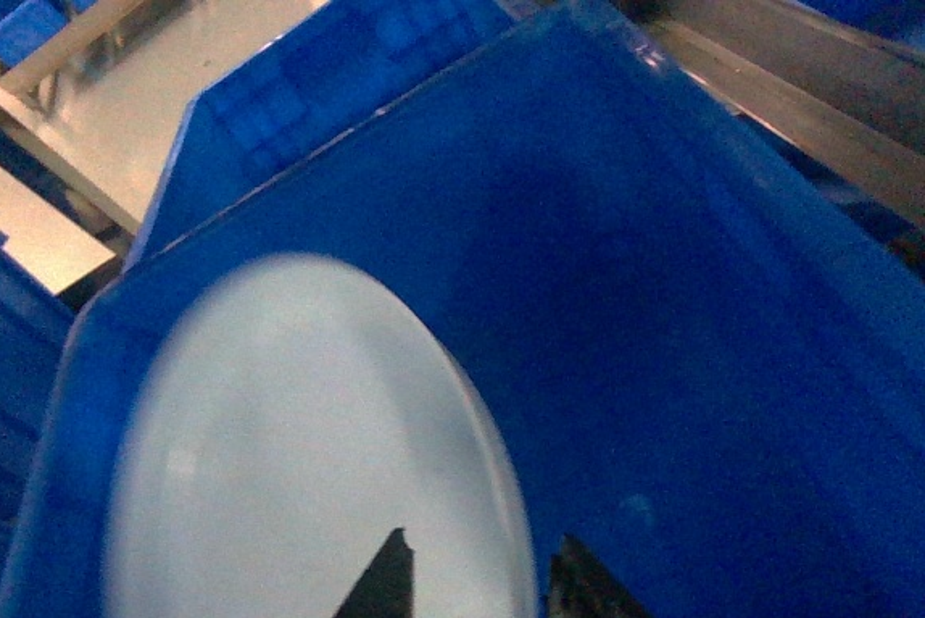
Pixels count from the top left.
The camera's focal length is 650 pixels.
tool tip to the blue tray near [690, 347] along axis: 25.0 cm.
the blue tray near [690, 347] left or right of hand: Right.
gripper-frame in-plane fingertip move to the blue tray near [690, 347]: Right: 13.6 cm, down: 8.2 cm.
